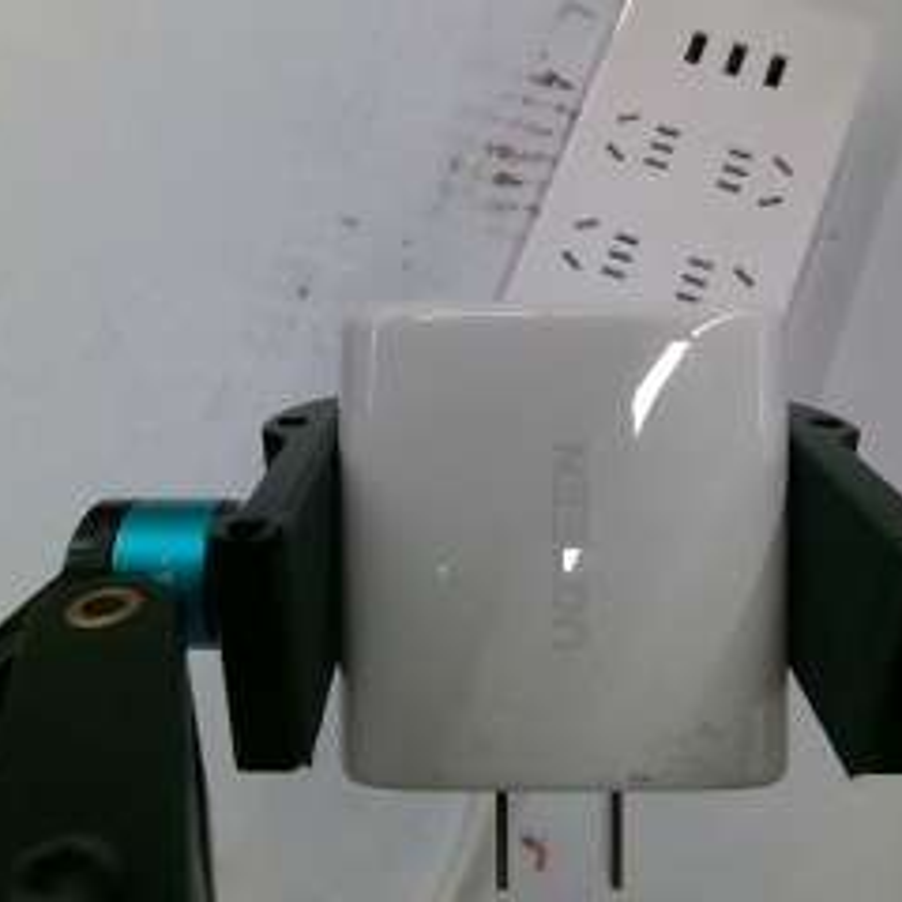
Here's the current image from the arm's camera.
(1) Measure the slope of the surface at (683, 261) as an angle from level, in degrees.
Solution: 2
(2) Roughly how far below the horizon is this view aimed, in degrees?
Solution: 76
